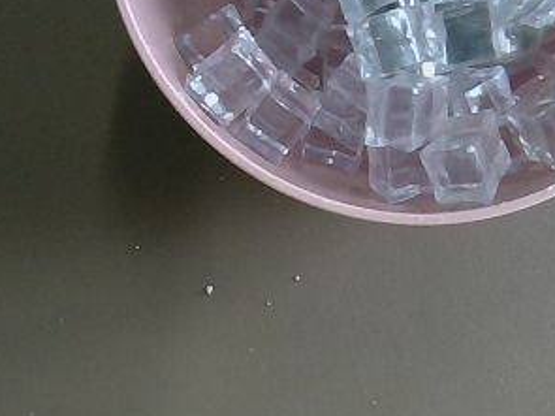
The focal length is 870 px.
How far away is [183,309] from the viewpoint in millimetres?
364

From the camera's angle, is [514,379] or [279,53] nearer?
[279,53]

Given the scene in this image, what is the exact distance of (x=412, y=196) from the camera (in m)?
0.303

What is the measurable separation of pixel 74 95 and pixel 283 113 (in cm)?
10.8

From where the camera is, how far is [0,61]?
373 mm

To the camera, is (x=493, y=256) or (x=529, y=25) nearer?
(x=529, y=25)

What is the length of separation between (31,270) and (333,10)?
16.4cm

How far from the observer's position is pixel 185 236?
36.7 cm

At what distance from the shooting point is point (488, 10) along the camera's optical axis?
0.291m

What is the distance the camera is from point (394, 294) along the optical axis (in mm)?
365

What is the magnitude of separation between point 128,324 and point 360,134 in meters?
0.128

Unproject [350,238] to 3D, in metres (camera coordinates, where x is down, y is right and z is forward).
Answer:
(0.013, 0.031, 0.367)

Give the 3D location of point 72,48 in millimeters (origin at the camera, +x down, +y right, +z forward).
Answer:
(-67, -86, 374)

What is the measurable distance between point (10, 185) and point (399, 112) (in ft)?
0.559

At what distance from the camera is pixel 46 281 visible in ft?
1.197

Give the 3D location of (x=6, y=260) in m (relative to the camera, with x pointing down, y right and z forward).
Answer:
(0.022, -0.113, 0.366)

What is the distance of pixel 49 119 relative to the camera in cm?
37.1

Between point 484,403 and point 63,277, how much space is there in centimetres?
18.5

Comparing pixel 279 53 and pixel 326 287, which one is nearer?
pixel 279 53

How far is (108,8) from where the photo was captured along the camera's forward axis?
0.376 m

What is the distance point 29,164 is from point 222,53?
115 millimetres
